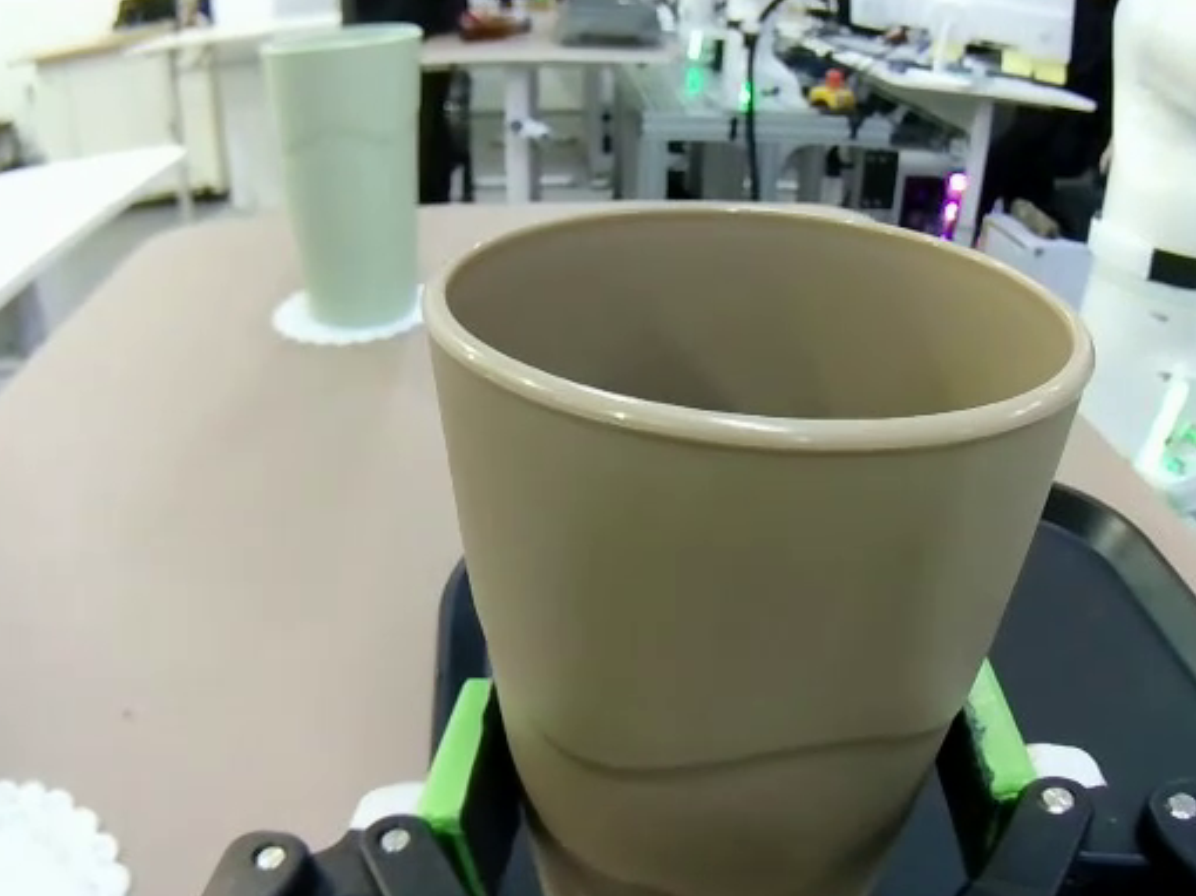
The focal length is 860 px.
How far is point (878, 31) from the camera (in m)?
2.451
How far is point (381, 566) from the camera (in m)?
0.294
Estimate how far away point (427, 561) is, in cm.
29.8
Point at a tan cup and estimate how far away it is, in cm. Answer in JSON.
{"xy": [756, 442], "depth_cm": 6.7}
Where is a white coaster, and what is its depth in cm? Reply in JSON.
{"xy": [296, 324], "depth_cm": 45.7}
